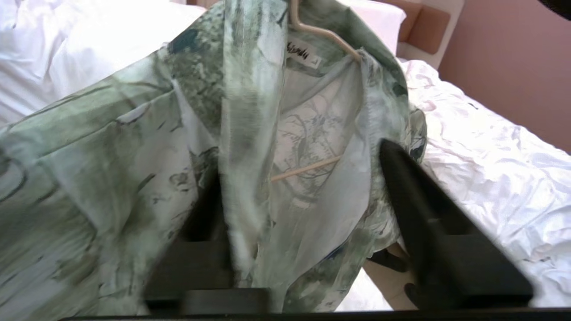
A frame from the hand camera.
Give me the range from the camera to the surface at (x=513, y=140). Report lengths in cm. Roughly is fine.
122
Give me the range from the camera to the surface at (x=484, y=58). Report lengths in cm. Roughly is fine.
199
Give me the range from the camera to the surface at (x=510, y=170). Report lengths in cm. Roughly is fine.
100
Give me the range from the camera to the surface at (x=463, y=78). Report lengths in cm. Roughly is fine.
213
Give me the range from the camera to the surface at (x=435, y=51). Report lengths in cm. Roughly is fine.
222
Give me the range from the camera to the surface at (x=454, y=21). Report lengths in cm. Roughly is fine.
207
